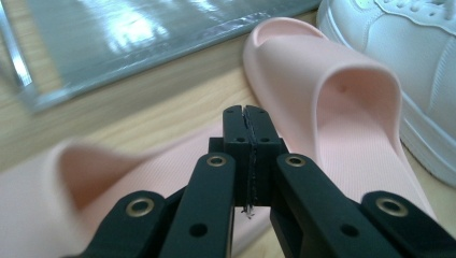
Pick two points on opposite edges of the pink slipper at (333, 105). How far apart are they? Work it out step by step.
Real span ≈ 18.1 cm
Opposite edges: (248, 38), (410, 166)
Apparent span = √((410 - 248)² + (166 - 38)²) = 206 px
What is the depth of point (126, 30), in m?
0.263
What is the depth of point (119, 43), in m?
0.251
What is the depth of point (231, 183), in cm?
6.7
